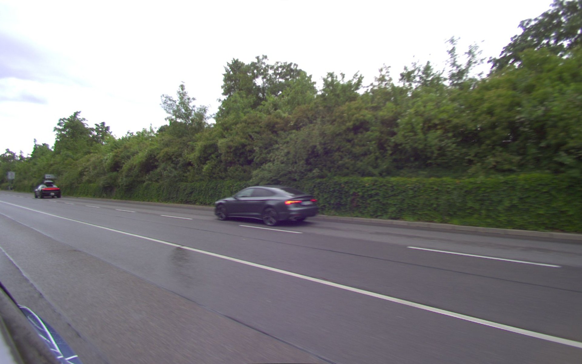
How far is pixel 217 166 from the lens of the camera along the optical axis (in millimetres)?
19503

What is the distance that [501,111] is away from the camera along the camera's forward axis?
963 centimetres

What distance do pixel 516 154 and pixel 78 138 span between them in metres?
61.2

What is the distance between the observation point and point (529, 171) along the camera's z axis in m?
9.23

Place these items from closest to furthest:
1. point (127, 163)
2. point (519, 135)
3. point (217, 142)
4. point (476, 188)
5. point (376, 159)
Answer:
point (476, 188) → point (519, 135) → point (376, 159) → point (217, 142) → point (127, 163)

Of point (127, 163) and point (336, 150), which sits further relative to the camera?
point (127, 163)

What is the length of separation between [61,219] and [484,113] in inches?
722

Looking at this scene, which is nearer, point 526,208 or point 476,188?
point 526,208

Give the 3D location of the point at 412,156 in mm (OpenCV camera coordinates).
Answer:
(5026, -926, 12074)

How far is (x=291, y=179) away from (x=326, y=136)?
120 inches

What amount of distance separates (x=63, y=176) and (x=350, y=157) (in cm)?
5056

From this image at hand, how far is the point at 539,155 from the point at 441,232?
146 inches

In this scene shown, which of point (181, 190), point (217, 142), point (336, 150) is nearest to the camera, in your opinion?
point (336, 150)

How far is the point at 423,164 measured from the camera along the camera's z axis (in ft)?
38.7

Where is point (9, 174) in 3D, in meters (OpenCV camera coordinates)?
(-65.19, -1.38, 71.23)

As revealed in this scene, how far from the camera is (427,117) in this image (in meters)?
11.2

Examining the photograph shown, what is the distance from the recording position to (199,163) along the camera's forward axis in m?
20.3

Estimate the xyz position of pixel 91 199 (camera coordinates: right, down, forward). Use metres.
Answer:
(-20.66, 1.93, 32.10)

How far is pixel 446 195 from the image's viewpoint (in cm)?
992

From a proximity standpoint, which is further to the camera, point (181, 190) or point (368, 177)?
point (181, 190)

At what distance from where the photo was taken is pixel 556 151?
29.1 ft

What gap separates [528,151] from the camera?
9.61 m

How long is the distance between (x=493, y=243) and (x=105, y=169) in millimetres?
33151
